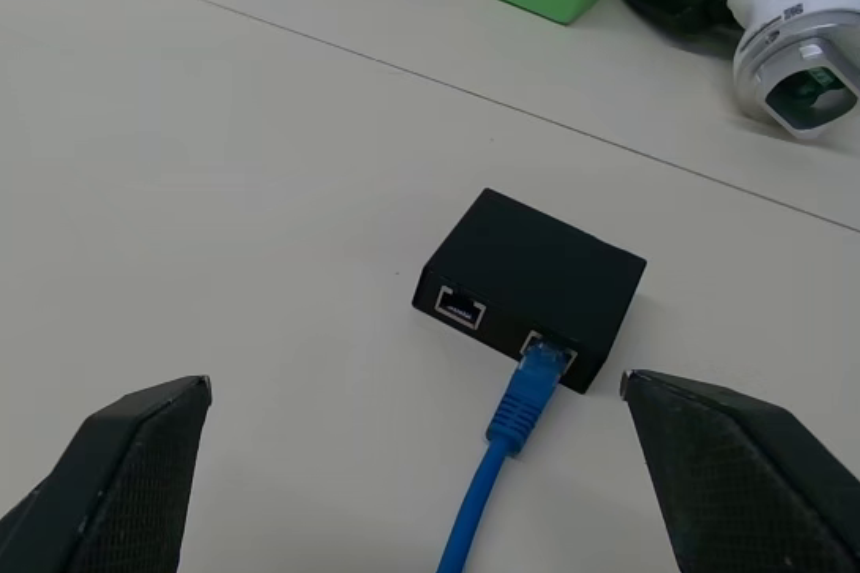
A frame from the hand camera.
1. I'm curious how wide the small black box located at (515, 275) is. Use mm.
56 millimeters
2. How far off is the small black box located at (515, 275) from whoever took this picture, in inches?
7.2 inches
